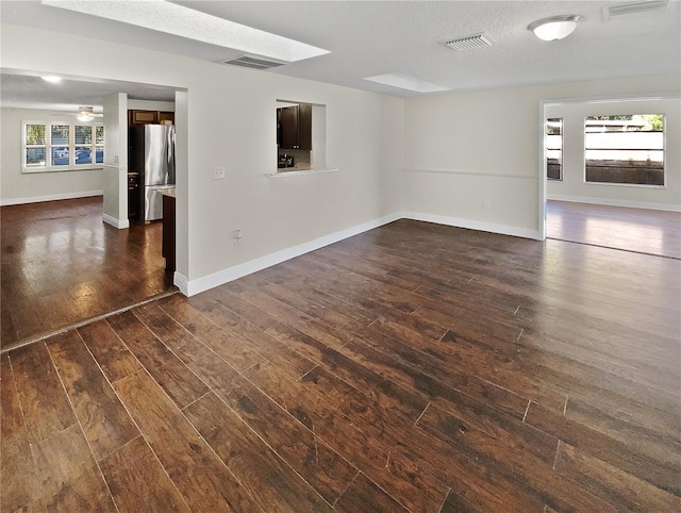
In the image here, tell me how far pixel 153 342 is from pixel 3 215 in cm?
743

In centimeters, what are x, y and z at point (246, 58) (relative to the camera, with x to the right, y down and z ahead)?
(-86, -181, 355)

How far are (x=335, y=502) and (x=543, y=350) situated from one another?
1.97m

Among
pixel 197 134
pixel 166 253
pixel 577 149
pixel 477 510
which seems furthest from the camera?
pixel 577 149

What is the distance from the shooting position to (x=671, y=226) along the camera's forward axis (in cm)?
689

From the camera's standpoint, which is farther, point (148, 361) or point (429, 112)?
point (429, 112)

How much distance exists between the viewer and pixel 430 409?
2238mm

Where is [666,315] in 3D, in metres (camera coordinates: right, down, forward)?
(2.85, 0.52, 3.41)

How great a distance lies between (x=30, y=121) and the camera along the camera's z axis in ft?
30.5

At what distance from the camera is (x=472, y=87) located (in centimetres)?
588

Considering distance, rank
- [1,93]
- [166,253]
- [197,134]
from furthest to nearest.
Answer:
[1,93] > [166,253] > [197,134]

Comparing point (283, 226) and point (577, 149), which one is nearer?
point (283, 226)

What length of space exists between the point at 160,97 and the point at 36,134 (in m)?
4.69

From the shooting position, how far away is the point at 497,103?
6086 mm

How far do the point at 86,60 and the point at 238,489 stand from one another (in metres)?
3.12

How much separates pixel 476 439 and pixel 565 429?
496 millimetres

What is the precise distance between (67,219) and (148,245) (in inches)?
118

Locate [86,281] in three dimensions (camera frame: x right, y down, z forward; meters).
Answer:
(-2.79, 0.27, 4.28)

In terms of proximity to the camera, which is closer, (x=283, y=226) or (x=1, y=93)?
(x=283, y=226)

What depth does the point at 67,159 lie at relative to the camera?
10078 mm

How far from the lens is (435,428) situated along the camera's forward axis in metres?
2.08

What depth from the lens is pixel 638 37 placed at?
3119 mm

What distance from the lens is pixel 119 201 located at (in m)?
6.84
